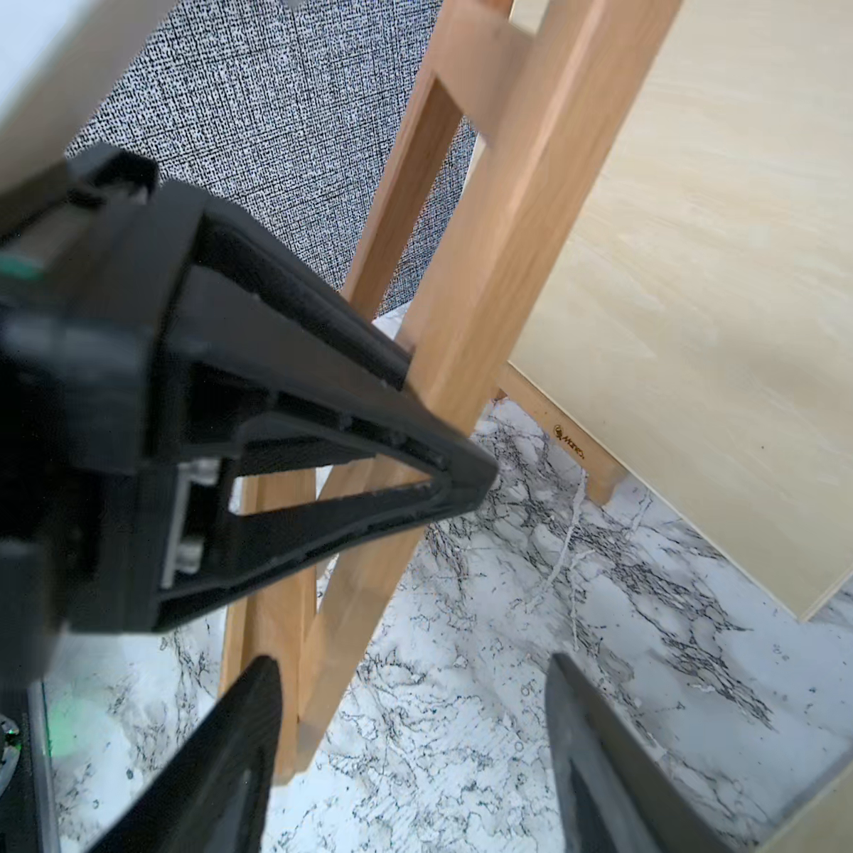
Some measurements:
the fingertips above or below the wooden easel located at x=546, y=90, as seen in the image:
below
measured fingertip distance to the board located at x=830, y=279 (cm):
31.4
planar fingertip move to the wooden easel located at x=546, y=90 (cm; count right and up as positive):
+2.0, +9.7
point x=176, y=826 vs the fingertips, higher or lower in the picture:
lower
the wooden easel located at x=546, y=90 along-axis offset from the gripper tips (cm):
2.6
